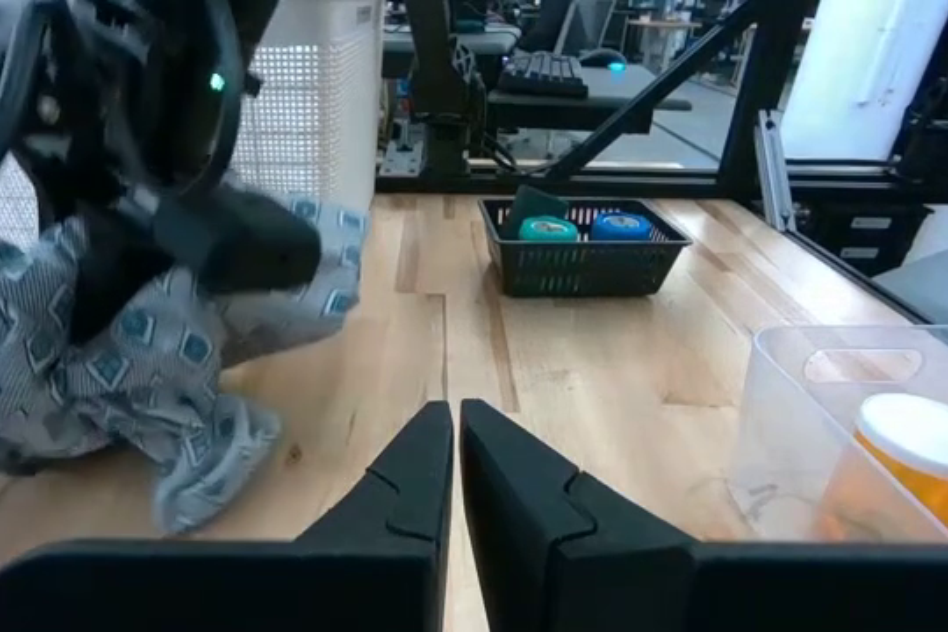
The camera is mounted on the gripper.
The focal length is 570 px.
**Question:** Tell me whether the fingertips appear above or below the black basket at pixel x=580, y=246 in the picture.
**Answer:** below

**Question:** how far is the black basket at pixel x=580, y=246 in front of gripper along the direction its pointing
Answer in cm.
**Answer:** 35.8 cm

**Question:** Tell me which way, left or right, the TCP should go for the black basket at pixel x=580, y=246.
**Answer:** right

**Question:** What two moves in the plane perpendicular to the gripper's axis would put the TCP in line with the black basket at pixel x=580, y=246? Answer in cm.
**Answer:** 13.0 cm right and 4.4 cm down

